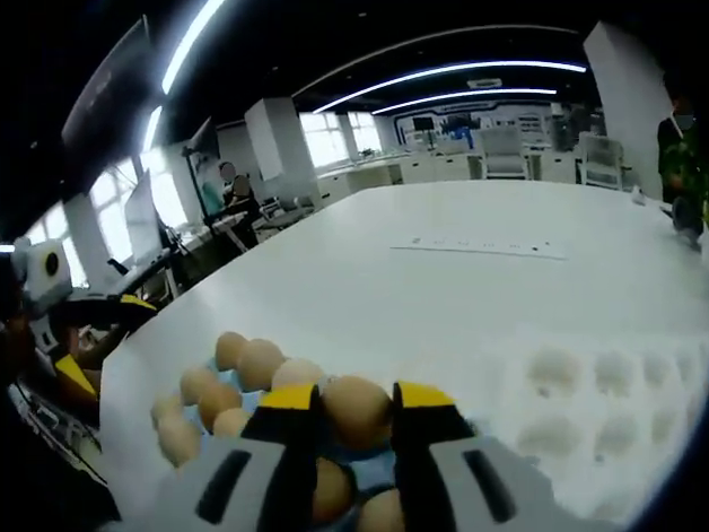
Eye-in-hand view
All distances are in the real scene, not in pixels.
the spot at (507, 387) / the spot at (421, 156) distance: 260.3 centimetres
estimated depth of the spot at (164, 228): 52.5 centimetres
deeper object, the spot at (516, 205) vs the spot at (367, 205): The spot at (367, 205)
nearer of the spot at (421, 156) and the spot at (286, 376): The spot at (286, 376)
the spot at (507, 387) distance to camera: 10.6 centimetres
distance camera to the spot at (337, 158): 559.1 centimetres
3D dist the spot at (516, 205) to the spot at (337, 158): 581.3 centimetres
